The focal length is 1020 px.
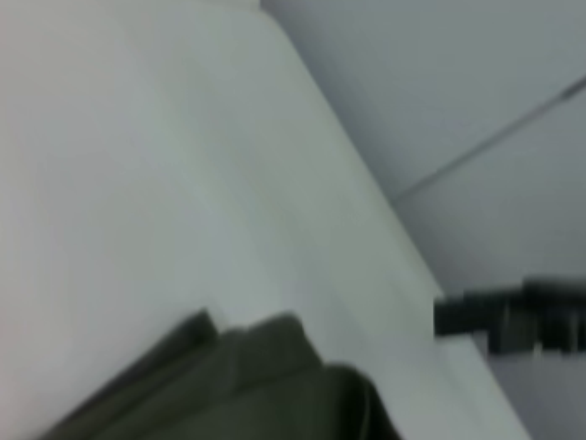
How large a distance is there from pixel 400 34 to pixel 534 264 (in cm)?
21.9

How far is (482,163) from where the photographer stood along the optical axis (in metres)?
0.832

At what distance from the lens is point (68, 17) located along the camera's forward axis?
0.576 meters

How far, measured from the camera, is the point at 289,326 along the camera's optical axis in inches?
18.66

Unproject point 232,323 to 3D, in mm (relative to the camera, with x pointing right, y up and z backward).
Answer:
(-32, -54, -537)

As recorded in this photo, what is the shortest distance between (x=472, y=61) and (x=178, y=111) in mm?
302

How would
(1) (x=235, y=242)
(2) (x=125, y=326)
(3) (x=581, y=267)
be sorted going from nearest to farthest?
(2) (x=125, y=326) → (1) (x=235, y=242) → (3) (x=581, y=267)

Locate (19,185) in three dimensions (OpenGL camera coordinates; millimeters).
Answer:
(-121, 15, -456)

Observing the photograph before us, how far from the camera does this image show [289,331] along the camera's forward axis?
47.3 cm

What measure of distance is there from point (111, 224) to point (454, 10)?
0.428 metres

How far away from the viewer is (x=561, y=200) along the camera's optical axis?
0.811m

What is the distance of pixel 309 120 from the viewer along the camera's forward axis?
31.29 inches

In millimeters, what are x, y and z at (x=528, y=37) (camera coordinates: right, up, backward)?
(186, 144, -803)

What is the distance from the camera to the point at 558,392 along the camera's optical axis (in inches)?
32.89

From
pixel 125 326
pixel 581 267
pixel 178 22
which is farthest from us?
pixel 581 267

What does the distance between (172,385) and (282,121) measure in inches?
14.15

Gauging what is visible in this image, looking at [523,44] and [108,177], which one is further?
[523,44]

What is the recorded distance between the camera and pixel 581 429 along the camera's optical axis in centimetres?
83.3

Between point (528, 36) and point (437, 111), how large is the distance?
0.309ft

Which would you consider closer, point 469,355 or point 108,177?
point 108,177

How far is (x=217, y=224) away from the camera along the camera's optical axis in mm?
583

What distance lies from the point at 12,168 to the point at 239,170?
0.682 ft
